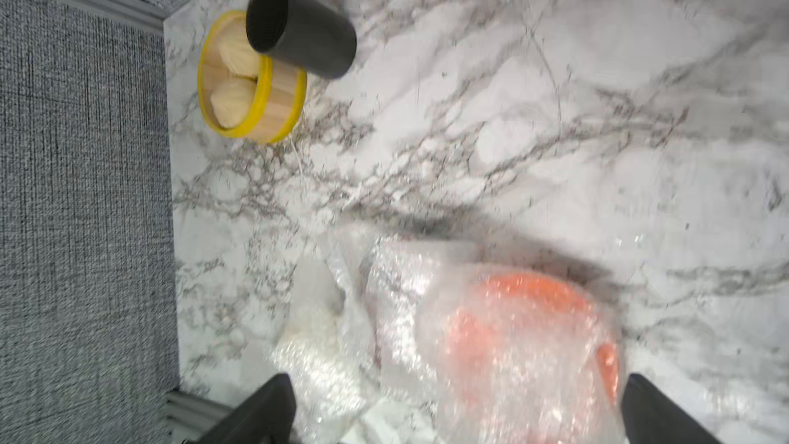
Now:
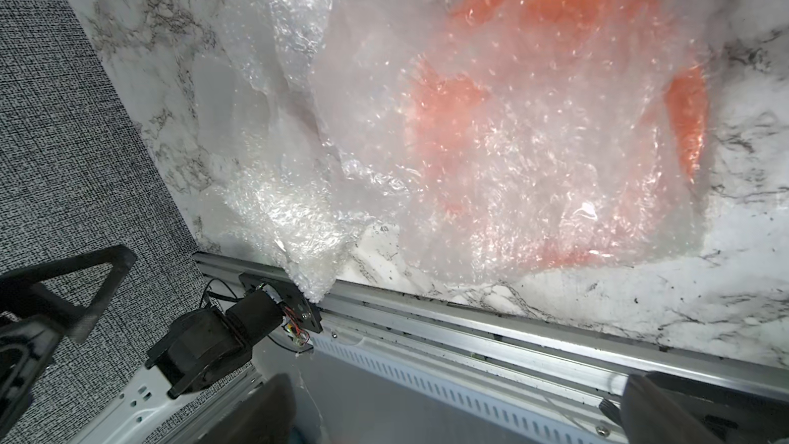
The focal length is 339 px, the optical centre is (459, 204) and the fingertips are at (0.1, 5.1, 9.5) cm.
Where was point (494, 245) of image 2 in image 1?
[495, 430]
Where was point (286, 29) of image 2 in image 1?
[383, 266]
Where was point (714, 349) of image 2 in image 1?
out of view
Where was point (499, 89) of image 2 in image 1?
[507, 332]
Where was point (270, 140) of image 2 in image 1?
[335, 320]
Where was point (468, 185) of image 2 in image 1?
[485, 386]
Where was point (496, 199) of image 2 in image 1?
[502, 398]
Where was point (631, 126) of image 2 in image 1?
[578, 368]
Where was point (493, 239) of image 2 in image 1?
[495, 426]
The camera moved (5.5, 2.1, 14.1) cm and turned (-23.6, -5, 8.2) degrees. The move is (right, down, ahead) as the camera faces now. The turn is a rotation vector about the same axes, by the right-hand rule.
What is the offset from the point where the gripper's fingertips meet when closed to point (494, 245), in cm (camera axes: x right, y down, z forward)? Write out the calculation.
Match in image 1: (495, 430)
Lens distortion: small
With the camera's turn undone = (495, 430) rotated by (23.6, 5, -8.2) degrees = (536, 259)
Disparity in x = 536 - 494 = 42 px
Pixels from centre = 536 - 459 = 77 px
Depth = (focal length · move right - pixels from centre · move ahead) / disparity = (339 · 5.5 - 77 · 14.1) / 42 = (1864.5 - 1085.7) / 42 = 778.8 / 42 = 18.5 cm
Right of the camera = (x - centre x) · depth / focal length = (494 - 459) · 18.5 / 339 = 1.9 cm
Down from the camera = (y - centre y) · depth / focal length = (245 - 204) · 18.5 / 339 = 2.2 cm
From the fingertips = (right, down, depth) - fingertips = (1.9, 2.2, 18.5) - (0.1, 5.1, 9.5) = (1.8, -2.9, 9.0) cm
Would the fingertips close on that exact spot? no
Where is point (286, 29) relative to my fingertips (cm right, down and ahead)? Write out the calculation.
Match in image 1: (383, 266)
Lens distortion: small
With the camera's turn undone = (383, 266) rotated by (23.6, 5, -8.2) degrees = (413, 133)
Disparity in x = 413 - 286 = 127 px
Pixels from centre = 413 - 459 = -46 px
Depth = (focal length · move right - pixels from centre · move ahead) / disparity = (339 · 5.5 - (-46) · 14.1) / 127 = (1864.5 - (-648.6)) / 127 = 2513.1 / 127 = 19.8 cm
Right of the camera ≈ -10.1 cm
Down from the camera ≈ -9.5 cm
From the fingertips = (right, down, depth) - fingertips = (-10.1, -9.5, 19.8) - (0.1, 5.1, 9.5) = (-10.2, -14.6, 10.3) cm
Would the fingertips close on that exact spot? no
